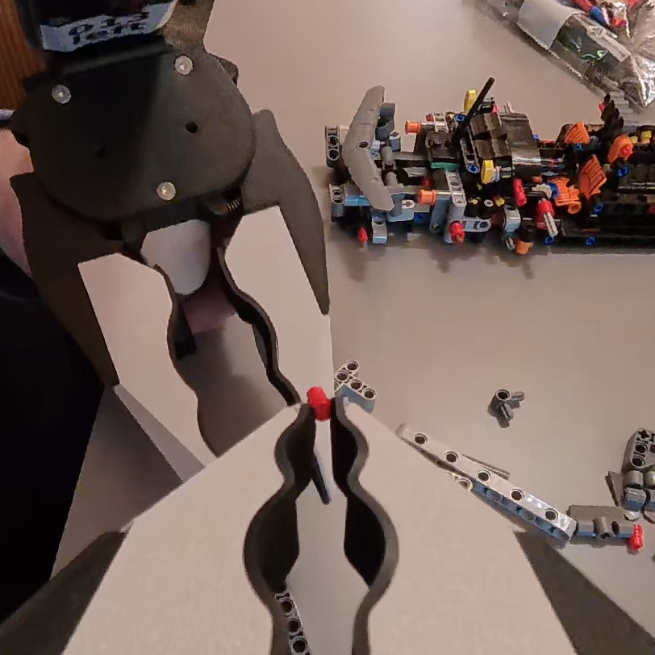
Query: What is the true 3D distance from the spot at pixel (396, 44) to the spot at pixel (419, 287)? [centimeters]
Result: 25.2cm
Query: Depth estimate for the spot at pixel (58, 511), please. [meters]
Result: 0.390m
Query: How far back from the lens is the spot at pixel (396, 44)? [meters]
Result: 0.541m
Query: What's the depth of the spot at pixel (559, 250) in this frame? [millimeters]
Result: 393mm
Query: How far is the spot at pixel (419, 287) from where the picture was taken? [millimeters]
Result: 365mm
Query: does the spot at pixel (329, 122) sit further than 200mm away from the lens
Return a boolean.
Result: true
